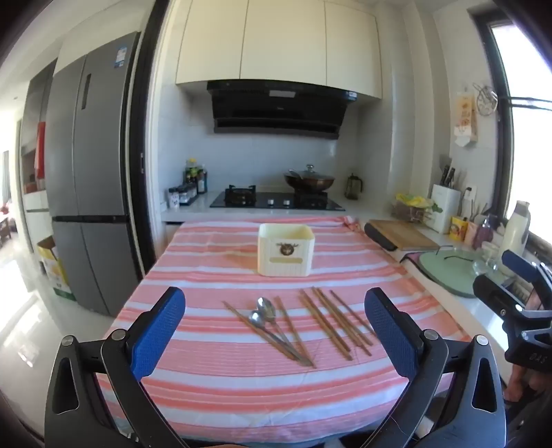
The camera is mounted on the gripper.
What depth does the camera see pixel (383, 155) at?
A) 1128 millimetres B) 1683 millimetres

A

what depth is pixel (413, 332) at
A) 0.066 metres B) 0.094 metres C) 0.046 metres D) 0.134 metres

A

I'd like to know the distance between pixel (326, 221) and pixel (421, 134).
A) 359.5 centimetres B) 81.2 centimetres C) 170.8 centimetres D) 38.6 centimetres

B

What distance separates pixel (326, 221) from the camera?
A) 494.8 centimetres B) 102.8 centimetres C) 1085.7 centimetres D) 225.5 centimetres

B

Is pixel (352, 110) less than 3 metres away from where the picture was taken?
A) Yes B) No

A

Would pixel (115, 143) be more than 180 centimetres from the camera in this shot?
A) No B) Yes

A

